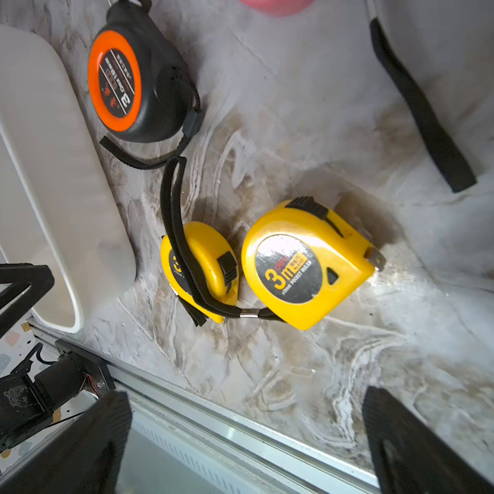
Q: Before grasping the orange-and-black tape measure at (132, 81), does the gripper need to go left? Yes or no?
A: yes
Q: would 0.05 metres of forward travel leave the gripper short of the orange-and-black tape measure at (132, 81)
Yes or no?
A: yes
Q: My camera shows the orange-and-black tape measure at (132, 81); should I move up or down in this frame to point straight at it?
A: up
